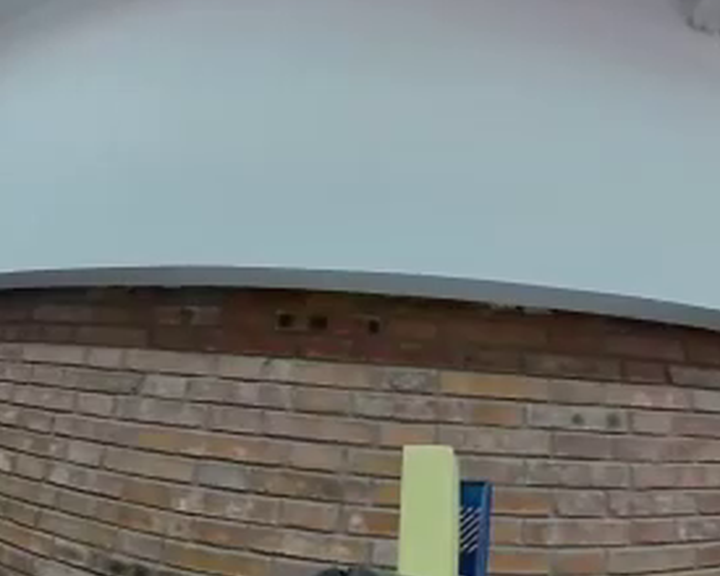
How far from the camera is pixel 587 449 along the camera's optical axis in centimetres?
70.1

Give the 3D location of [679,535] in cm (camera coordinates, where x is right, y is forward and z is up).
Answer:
(69.8, 59.9, -48.3)

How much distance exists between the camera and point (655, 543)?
0.596 m

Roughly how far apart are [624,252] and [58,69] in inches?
73.05

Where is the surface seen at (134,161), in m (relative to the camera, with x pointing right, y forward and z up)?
(-0.555, 0.928, 0.340)

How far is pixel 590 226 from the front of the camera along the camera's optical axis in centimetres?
79.0

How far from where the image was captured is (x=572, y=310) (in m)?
0.793

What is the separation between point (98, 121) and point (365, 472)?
3.911 feet

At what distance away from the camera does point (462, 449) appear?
28.05 inches

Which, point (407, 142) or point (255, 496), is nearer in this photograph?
point (255, 496)

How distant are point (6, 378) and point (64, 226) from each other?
43.9cm

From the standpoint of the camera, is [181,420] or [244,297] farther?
[244,297]

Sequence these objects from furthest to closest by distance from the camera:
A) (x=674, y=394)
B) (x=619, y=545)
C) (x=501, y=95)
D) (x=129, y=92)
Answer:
(x=129, y=92) > (x=501, y=95) > (x=674, y=394) > (x=619, y=545)

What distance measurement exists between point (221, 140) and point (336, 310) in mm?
503

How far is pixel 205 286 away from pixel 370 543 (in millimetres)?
674

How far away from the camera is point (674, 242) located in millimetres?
776

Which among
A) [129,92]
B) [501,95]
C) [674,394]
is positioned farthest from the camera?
[129,92]

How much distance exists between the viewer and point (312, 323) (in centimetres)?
84.8

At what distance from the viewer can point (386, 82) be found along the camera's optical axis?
3.310 feet

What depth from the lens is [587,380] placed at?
0.768m

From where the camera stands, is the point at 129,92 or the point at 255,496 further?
the point at 129,92

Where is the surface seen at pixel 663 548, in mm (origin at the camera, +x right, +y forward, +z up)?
(653, 590, -504)

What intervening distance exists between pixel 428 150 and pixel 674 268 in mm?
592
